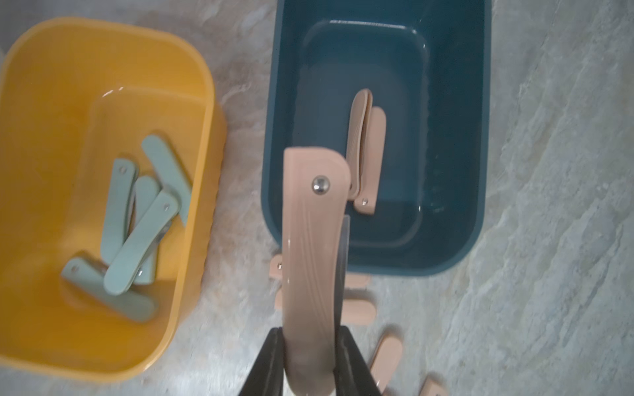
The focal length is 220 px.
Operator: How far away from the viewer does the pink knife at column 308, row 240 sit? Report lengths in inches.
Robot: ~2.8 in.
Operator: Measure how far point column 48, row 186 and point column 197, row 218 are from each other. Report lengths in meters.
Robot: ~0.163 m.
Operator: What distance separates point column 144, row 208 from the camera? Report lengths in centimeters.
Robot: ~21.8 cm.
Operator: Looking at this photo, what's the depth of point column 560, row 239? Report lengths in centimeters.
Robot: ~23.0 cm.
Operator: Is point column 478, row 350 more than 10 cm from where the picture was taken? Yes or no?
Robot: Yes.
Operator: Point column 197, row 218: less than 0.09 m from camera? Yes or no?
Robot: No.
